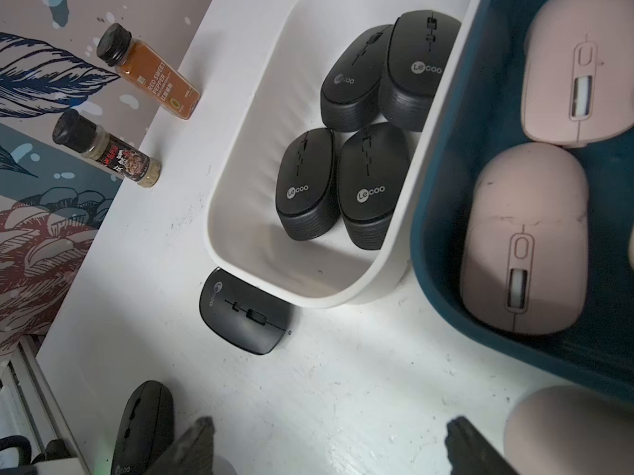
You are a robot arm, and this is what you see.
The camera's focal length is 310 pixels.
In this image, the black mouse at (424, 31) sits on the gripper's right.
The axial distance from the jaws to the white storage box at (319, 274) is 0.161m.
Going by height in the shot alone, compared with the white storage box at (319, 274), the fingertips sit lower.
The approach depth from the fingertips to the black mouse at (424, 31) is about 0.207m.
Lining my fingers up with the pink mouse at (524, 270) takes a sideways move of 0.098m to the right.
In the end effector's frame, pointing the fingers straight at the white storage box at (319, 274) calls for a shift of 0.011m to the left and 0.041m down.
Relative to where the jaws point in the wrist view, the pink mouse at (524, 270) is 0.009m up.
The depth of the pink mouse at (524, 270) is 0.160m.
